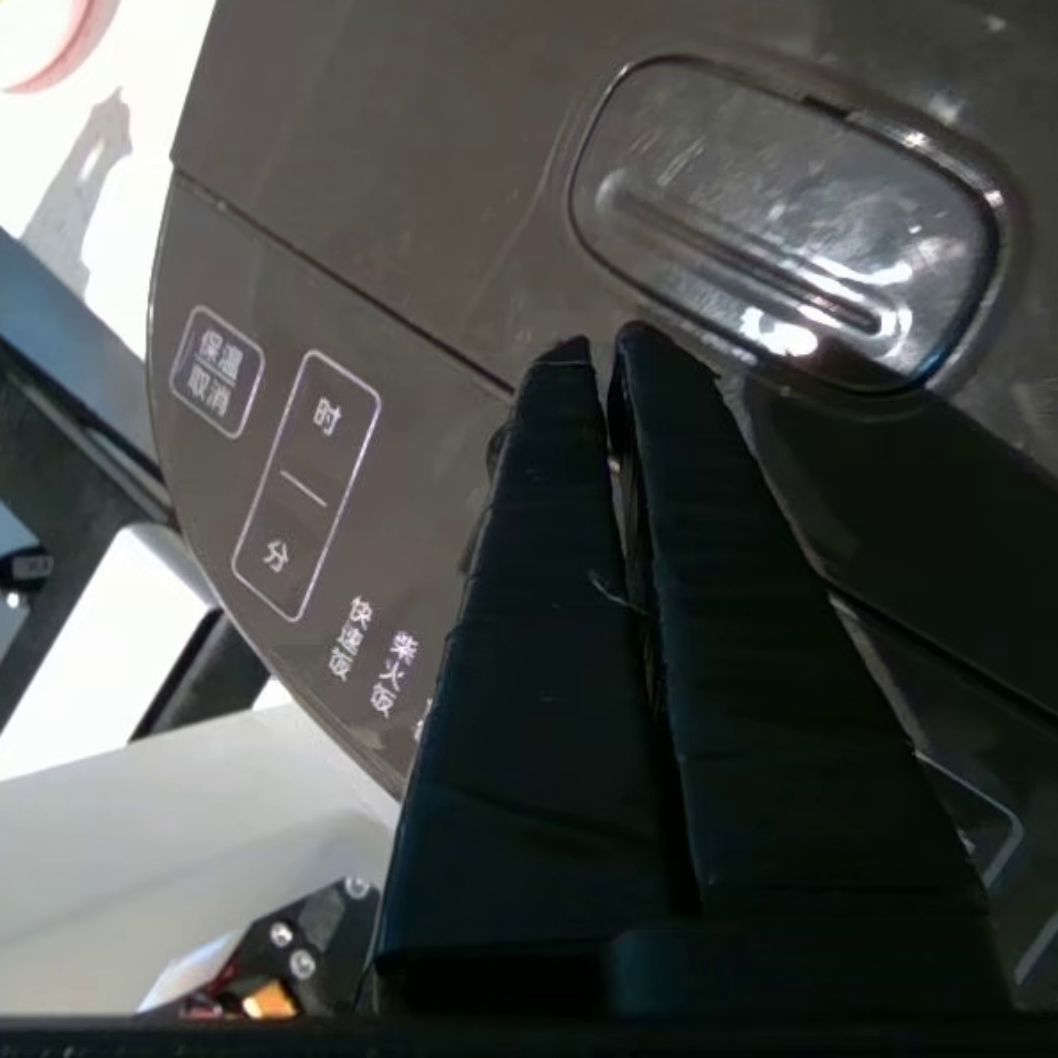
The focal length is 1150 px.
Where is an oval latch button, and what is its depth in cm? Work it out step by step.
Position in the image: (784, 223)
Edges: (725, 335), (835, 115)
Span in the image = √((835 − 725)² + (335 − 115)²) = 246 px
Physical span ≈ 3.0 cm
Depth = focal length × physical span / span in the image = 1150 × 3.0 / 246 = 14.0 cm
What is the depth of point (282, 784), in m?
0.34
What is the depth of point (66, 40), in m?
0.50
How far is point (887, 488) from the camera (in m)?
0.14
